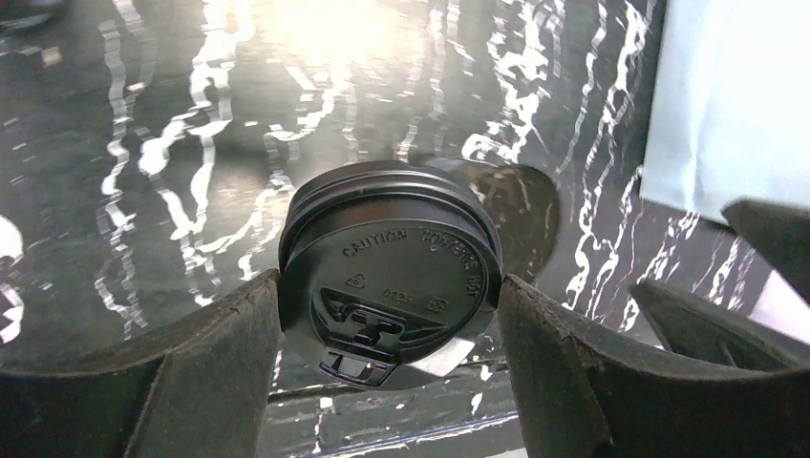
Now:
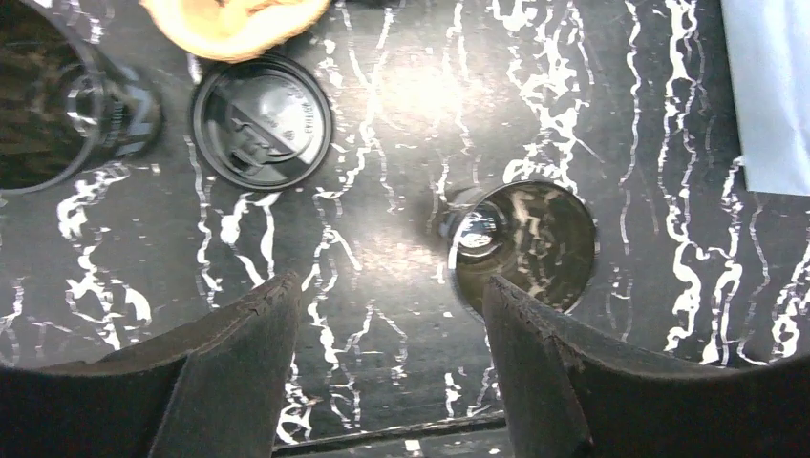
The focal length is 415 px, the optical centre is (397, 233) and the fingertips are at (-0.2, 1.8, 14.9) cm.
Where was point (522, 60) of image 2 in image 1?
[506, 36]
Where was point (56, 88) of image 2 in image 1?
out of view
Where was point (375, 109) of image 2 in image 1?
[356, 50]
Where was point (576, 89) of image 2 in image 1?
[543, 77]
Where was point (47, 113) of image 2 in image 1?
out of view
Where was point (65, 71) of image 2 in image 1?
out of view
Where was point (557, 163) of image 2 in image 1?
[510, 145]
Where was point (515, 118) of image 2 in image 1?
[484, 92]
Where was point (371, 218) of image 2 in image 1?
[327, 169]
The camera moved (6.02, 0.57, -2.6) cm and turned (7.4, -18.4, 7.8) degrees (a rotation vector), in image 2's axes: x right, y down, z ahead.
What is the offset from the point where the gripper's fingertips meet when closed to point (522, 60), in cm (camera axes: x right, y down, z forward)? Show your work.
Match in image 1: (506, 36)
Lens distortion: small
Without the rotation = (506, 36) rotated by (-7.4, 18.4, -7.8) degrees = (627, 54)
Disparity in x = 627 − 522 = 105 px
Pixels from centre = 627 − 397 = 230 px
Depth = (focal length × move right − pixels from centre × move ahead) / disparity = (415 × 6.02 − 230 × (-2.6)) / 105 = (2498.3 − (-598)) / 105 = 3096.3 / 105 = 29.5 cm
Right of the camera ≈ 9.0 cm
Down from the camera ≈ -12.4 cm
Offset = (right, down, depth) − fingertips = (9.0, -12.4, 29.5) − (-0.2, 1.8, 14.9) = (9.2, -14.2, 14.6) cm
Between the fingers? no
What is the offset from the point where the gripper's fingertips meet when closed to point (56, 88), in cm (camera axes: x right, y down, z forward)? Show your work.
Match in image 1: out of view, so can't triangulate
Depth by eye ≈ 25.9 cm
Right of the camera ≈ -21.7 cm
Down from the camera ≈ -9.2 cm
Offset = (right, down, depth) − fingertips = (-21.7, -9.2, 25.9) − (-0.2, 1.8, 14.9) = (-21.5, -11.0, 11.0) cm
Between the fingers? no
